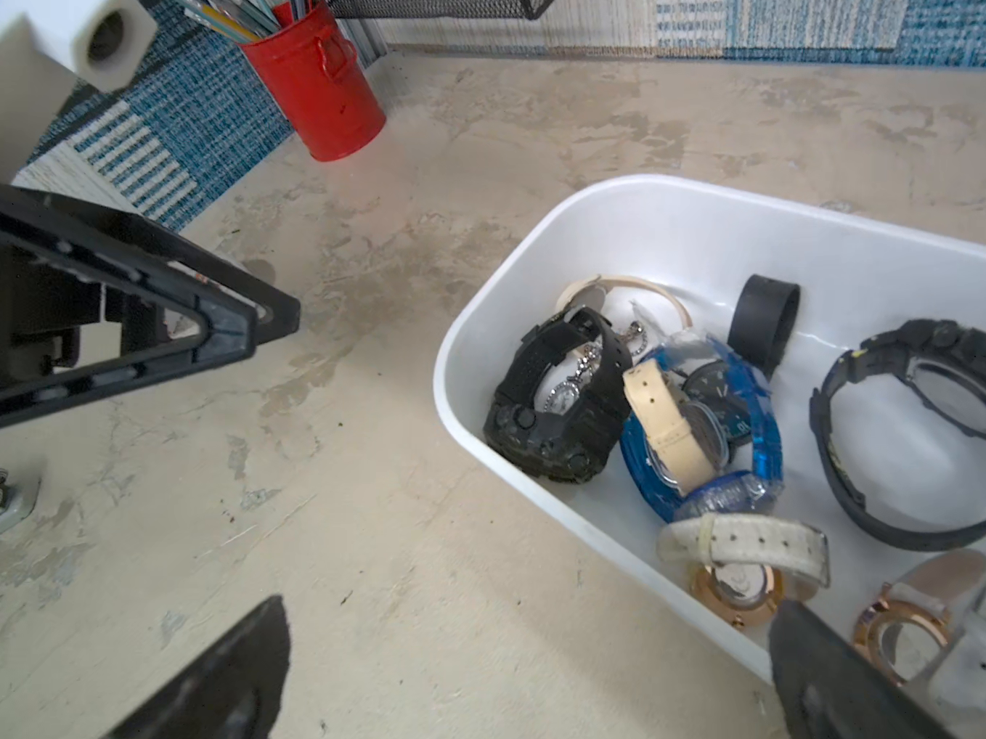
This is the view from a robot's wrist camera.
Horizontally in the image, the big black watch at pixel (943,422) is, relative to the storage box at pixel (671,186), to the right.
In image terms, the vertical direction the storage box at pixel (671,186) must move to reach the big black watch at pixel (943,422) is down.
